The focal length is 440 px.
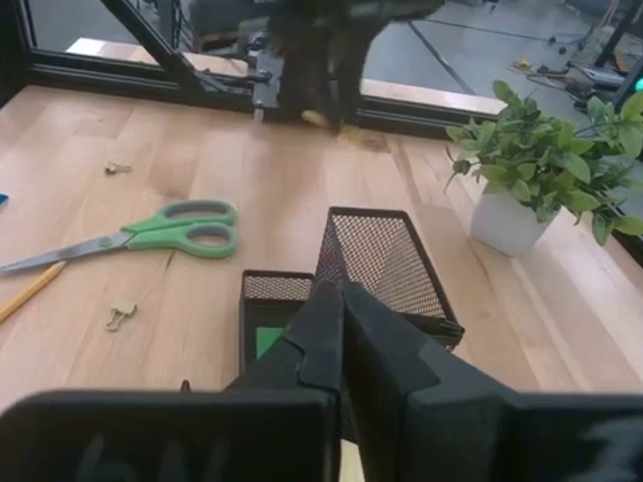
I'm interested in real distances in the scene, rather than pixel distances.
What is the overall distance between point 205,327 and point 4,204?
8.64 inches

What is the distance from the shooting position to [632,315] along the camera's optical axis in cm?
41.3

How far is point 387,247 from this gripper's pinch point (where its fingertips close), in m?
0.185

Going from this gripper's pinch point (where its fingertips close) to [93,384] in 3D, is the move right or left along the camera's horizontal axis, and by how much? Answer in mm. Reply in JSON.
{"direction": "left", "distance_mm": 144}

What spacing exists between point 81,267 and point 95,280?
0.065 ft

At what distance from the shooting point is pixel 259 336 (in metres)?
0.304

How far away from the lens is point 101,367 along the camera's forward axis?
26.7 cm

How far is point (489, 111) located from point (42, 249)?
2.152ft

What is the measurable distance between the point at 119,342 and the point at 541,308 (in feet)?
1.145

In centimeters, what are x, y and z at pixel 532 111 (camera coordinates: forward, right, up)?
(38.4, 18.1, 11.1)

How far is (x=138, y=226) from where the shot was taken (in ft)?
1.175

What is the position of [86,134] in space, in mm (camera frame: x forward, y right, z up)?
(463, -260, 118)

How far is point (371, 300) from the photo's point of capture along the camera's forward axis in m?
0.095

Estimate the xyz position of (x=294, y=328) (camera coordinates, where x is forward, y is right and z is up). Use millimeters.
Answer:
(79, -5, -16)

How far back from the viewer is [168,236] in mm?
356

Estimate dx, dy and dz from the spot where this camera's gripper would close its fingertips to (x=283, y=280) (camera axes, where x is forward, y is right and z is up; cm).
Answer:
(21.1, -3.2, -1.1)

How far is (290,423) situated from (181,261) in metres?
0.334

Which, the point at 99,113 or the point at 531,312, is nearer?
the point at 531,312

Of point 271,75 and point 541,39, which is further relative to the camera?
point 541,39

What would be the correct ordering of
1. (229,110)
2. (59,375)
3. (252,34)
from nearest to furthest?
1. (59,375)
2. (252,34)
3. (229,110)

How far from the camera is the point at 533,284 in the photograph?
419 mm

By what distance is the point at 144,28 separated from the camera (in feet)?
1.623

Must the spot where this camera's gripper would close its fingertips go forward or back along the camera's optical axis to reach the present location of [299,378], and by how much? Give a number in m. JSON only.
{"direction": "back", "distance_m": 0.047}

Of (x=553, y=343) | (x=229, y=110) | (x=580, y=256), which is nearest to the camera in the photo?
(x=553, y=343)

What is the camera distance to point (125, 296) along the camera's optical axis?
312 mm

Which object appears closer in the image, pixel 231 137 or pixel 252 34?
pixel 252 34

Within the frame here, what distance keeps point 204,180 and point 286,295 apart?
179 mm
